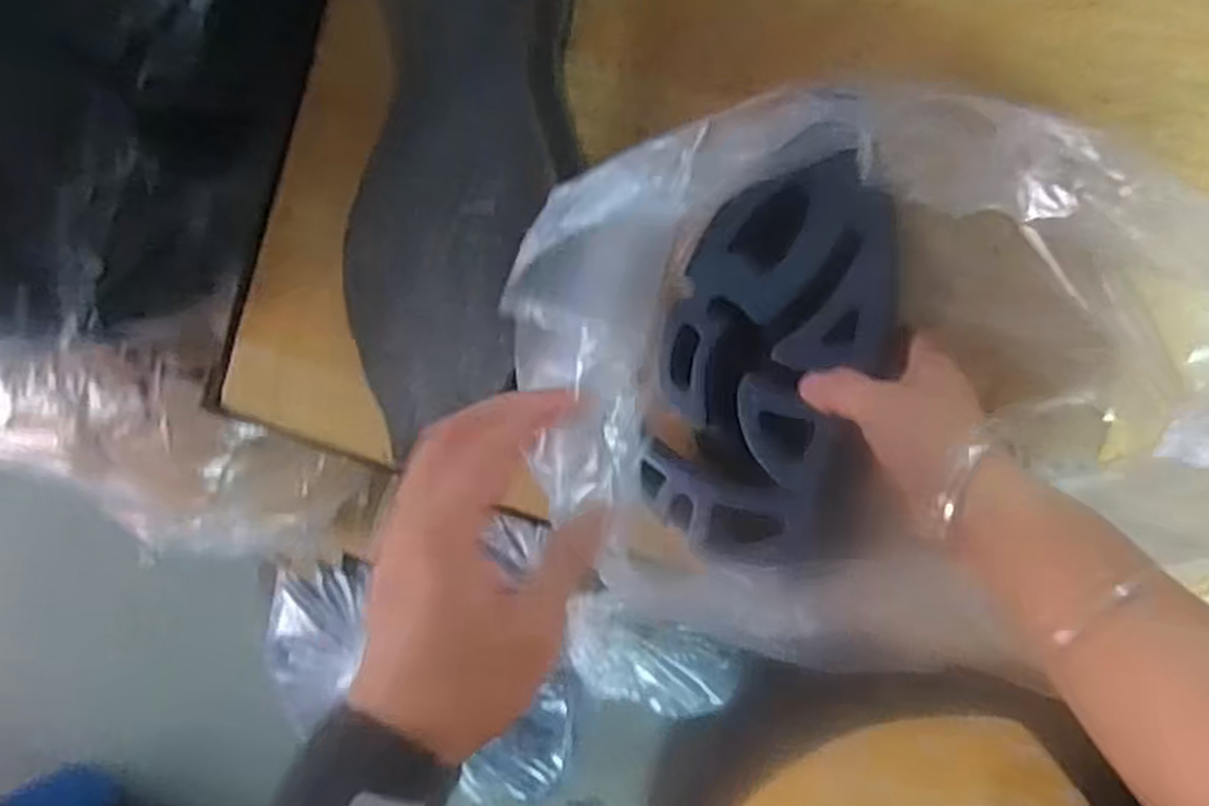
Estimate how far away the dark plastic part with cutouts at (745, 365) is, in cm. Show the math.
Endpoints: (816, 156), (750, 565)
True span ≈ 20.7 cm
Span in pixels = sqrt((816 - 750)^2 + (565 - 156)^2) = 414 px
Focal length ≈ 880 px
Depth = focal length * true span / span in pixels = 880 * 20.7 / 414 = 44.0 cm
